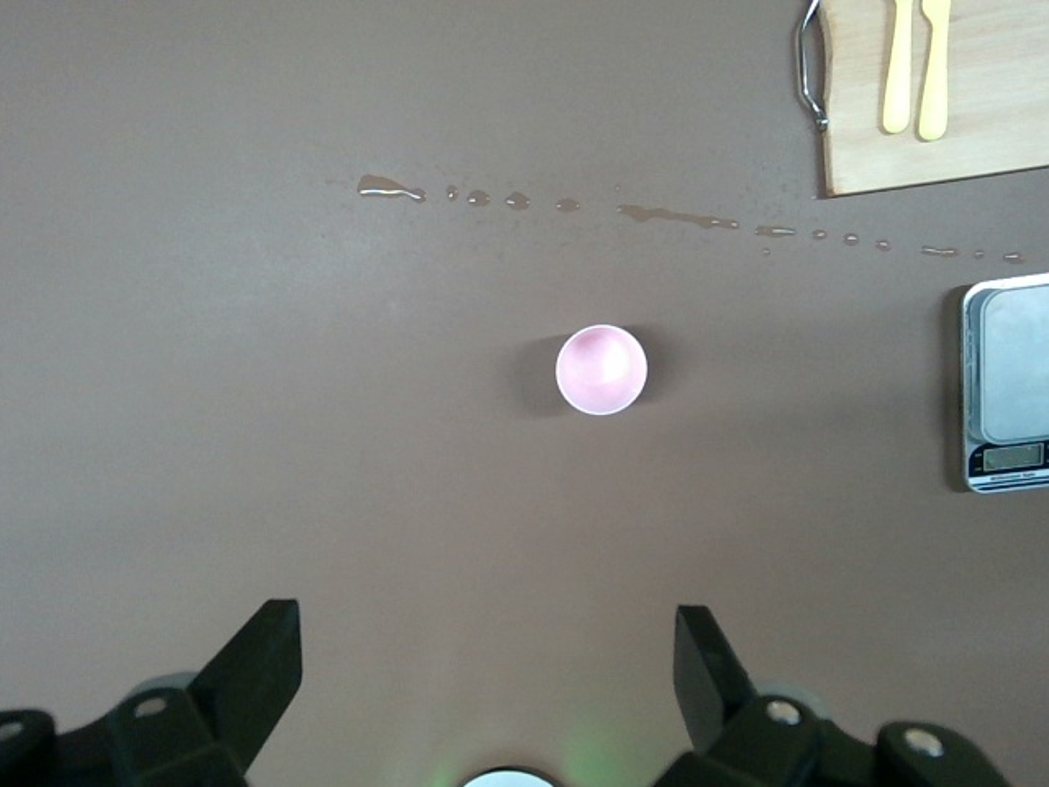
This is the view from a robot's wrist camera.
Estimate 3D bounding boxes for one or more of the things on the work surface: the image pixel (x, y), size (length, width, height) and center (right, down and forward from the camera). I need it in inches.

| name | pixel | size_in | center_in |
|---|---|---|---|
| pink cup | [600, 369] | [3.0, 2.9, 2.5] | [2.8, -1.0, 23.2] |

